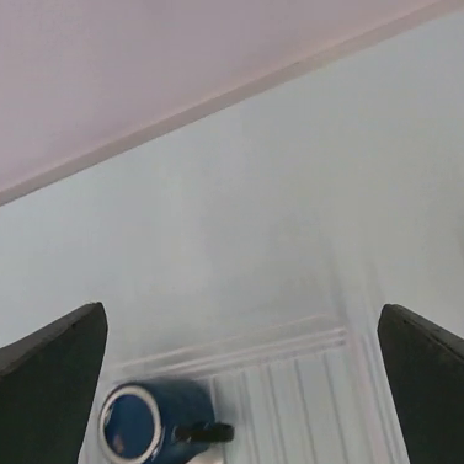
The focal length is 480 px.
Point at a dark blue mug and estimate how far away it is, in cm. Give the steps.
Pixel: (156, 422)
Opposite edges: (100, 429), (214, 418)
Size in pixels = sqrt((214 - 100)^2 + (429 - 418)^2) = 115 px
Actual size: about 11.0 cm
Depth = focal length * actual size / size in pixels = 480 * 11.0 / 115 = 45.9 cm
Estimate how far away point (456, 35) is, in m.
0.492
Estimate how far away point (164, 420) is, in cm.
43.2
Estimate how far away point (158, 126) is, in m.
0.646
